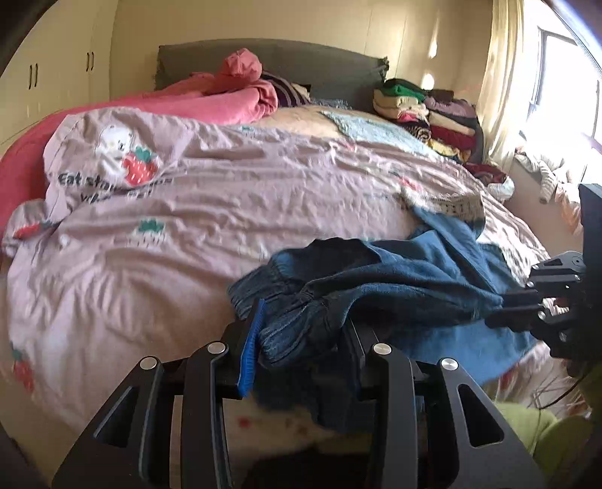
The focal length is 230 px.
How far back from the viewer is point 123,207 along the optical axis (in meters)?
0.264

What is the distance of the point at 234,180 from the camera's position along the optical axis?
1.192 feet

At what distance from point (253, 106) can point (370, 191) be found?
0.717m

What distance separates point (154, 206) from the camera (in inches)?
10.94

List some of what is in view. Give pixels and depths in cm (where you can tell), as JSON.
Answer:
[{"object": "bed", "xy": [187, 211], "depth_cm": 29.0}, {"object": "blue pants", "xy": [376, 279]}]

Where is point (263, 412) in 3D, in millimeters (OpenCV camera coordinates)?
(-26, 123, 140)

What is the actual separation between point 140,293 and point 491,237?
0.600 meters

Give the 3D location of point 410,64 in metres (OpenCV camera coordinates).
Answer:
(1.209, -1.990, 1.694)

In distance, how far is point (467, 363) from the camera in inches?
6.27

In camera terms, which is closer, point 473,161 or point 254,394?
point 254,394

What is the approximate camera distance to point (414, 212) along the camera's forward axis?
36.9 cm

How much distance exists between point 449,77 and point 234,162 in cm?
288.0

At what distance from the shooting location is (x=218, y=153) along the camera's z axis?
1.418 feet

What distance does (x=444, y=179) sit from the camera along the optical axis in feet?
1.749

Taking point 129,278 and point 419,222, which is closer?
point 129,278

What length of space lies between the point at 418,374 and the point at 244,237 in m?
0.244

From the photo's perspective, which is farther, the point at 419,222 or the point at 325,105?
the point at 325,105

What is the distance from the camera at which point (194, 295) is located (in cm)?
19.0
